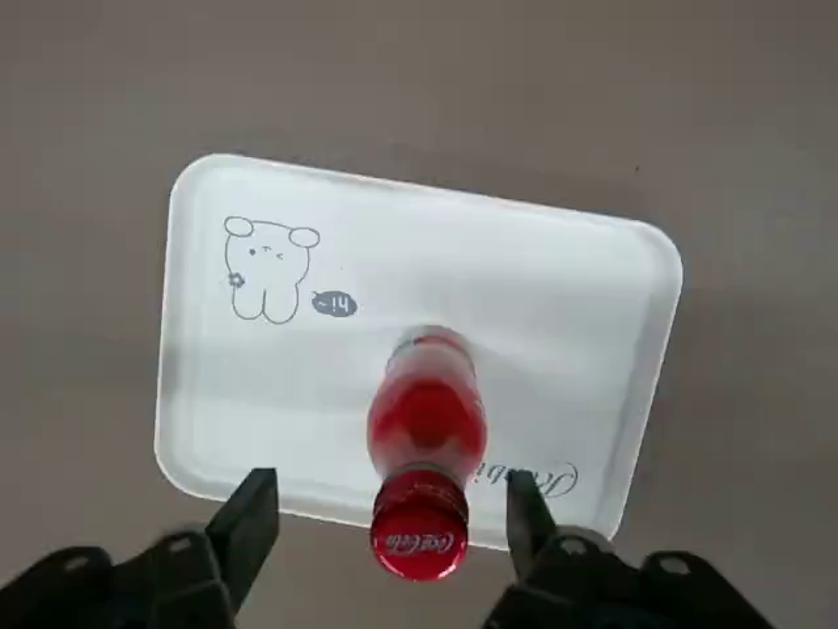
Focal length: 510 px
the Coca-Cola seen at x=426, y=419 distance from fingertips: 38 millimetres
